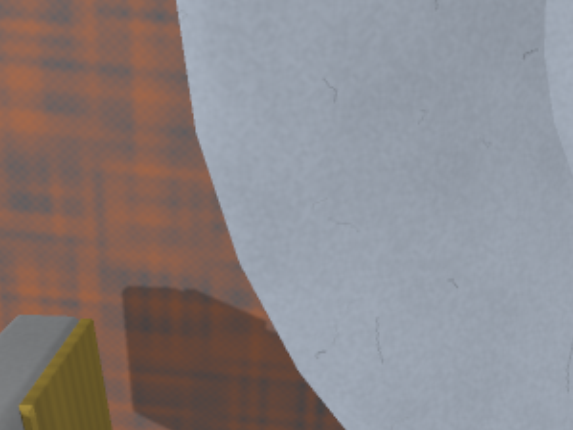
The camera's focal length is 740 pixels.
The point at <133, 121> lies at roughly 10 centimeters from the camera.
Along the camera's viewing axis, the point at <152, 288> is 11 centimeters out.
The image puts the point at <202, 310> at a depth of 11 centimeters.
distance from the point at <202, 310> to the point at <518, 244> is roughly 5 centimeters
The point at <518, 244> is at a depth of 9 centimeters.
